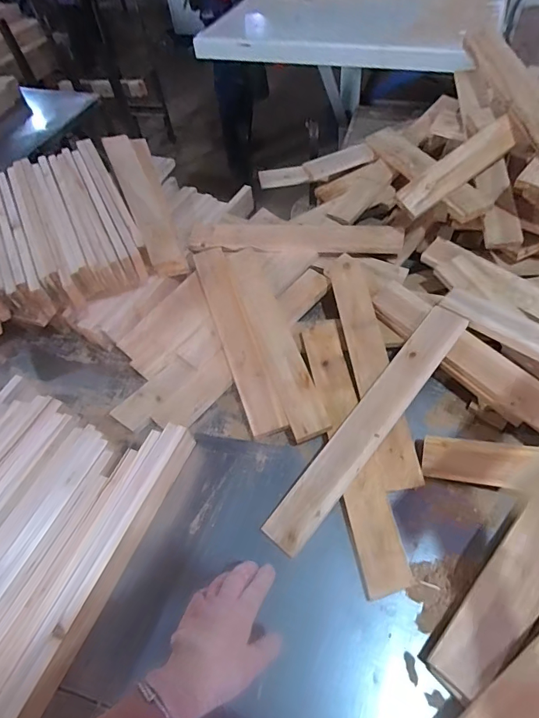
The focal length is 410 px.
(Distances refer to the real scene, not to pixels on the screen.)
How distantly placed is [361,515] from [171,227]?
0.796 meters

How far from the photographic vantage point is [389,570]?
58.2 centimetres

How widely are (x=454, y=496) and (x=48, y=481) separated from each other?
68.1 cm

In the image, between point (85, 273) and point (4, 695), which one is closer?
point (4, 695)

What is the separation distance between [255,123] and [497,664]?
2711mm

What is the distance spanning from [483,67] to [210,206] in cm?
73.3

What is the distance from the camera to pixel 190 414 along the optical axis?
788 mm

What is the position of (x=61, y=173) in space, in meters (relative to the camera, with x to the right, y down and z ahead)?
(-0.517, -0.461, 1.064)

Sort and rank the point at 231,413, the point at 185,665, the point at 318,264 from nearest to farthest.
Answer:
the point at 185,665
the point at 231,413
the point at 318,264

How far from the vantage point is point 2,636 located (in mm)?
555

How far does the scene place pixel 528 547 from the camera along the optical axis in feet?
1.848

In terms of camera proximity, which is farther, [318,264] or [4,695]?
[318,264]

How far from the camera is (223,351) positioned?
0.834 meters

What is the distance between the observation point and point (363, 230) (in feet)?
3.113

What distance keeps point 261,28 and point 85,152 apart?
71.9cm

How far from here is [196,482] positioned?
0.723m

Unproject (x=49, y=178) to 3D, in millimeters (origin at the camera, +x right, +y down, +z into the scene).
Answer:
(-543, -443, 1056)

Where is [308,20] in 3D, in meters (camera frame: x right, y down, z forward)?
(0.162, -1.368, 1.704)

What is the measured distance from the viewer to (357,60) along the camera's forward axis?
1.365 meters

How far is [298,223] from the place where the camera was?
1.044 metres

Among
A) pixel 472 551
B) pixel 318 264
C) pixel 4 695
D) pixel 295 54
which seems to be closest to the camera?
pixel 4 695

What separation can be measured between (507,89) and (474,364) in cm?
64.3

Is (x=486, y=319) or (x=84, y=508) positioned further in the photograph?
(x=486, y=319)
